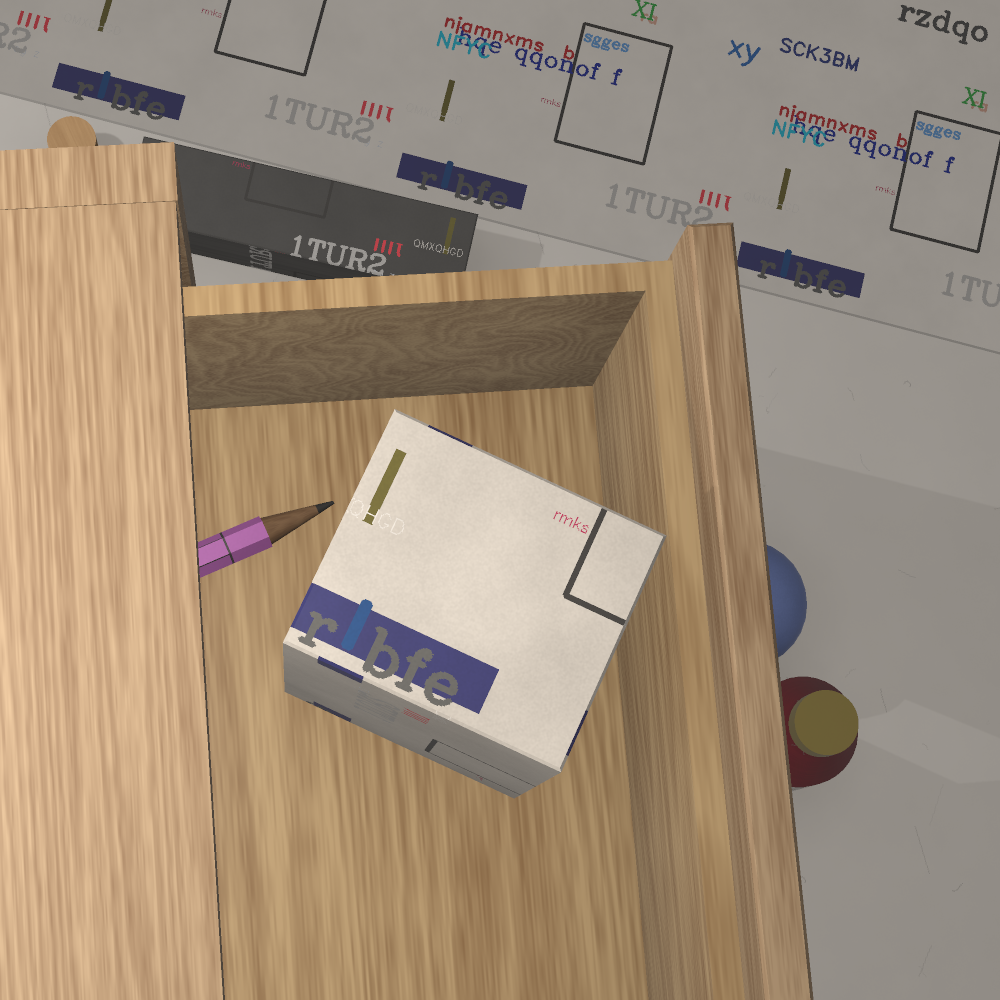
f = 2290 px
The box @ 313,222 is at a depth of 118.9 centimetres.
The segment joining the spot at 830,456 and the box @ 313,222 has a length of 30.4 centimetres.
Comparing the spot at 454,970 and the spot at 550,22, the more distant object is the spot at 550,22.
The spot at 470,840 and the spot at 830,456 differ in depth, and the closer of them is the spot at 470,840.
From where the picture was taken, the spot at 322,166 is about 214.2 centimetres away.
